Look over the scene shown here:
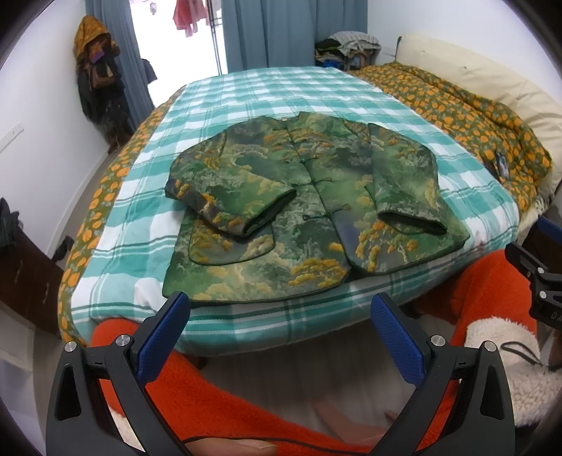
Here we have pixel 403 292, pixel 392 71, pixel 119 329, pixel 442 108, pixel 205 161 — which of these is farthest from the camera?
pixel 392 71

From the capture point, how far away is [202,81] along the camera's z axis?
50.66 inches

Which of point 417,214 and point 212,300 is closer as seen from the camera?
point 212,300

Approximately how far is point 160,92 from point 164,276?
3.052 metres

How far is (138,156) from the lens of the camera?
598mm

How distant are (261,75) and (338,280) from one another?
1.520 meters

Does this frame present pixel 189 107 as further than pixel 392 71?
No

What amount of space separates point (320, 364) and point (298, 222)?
759 millimetres

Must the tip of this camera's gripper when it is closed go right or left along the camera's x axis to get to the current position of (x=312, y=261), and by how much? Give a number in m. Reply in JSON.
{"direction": "right", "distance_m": 0.045}

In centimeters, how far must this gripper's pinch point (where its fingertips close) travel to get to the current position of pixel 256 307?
17.6

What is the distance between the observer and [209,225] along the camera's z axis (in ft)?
1.180

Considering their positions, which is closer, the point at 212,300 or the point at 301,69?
the point at 212,300

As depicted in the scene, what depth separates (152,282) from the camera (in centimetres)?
31.4

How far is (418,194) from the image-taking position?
0.367 meters

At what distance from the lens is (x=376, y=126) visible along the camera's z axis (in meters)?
0.557

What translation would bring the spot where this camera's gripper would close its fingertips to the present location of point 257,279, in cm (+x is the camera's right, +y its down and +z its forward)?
(-3.3, 2.9, 16.0)

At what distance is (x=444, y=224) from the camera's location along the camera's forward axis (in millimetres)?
326

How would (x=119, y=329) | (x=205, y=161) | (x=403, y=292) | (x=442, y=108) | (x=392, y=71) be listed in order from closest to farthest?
(x=119, y=329) → (x=403, y=292) → (x=205, y=161) → (x=442, y=108) → (x=392, y=71)

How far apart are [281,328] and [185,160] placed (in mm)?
428

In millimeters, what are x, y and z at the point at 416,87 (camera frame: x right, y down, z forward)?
(799, -867, 868)

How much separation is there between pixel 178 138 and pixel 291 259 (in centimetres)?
63.4

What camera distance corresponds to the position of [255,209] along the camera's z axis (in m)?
0.349

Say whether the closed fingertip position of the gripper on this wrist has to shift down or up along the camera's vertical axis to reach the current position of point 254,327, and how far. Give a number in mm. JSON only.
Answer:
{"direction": "down", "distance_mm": 98}

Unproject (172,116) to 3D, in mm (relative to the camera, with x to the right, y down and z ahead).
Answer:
(-515, -557, 815)

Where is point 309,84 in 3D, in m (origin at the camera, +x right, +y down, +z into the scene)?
(0.160, -0.862, 1.021)

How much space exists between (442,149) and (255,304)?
2.617 feet

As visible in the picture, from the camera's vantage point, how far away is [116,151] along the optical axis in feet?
6.286
